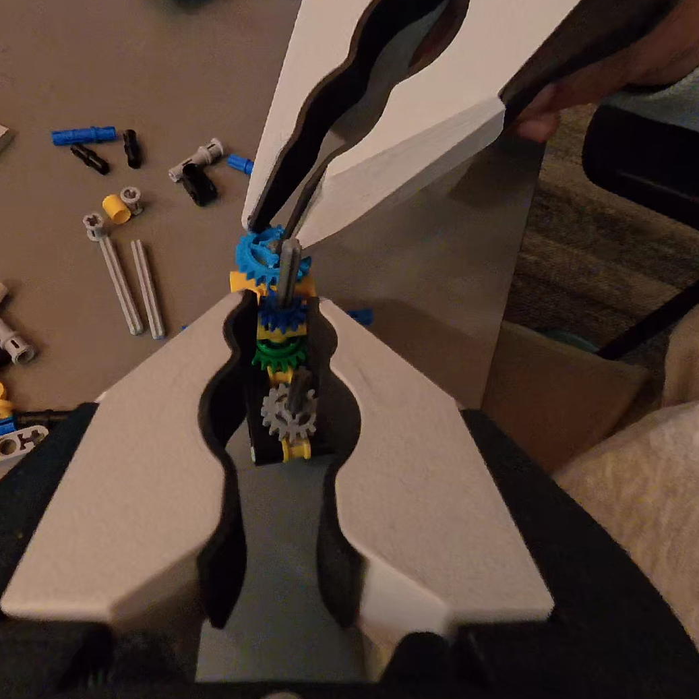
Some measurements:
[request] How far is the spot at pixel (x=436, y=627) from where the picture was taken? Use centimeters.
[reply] 6.5 cm
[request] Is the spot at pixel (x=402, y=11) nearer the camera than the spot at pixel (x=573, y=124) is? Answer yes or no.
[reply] yes
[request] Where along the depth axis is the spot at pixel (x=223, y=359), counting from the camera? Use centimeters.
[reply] 10.4 cm
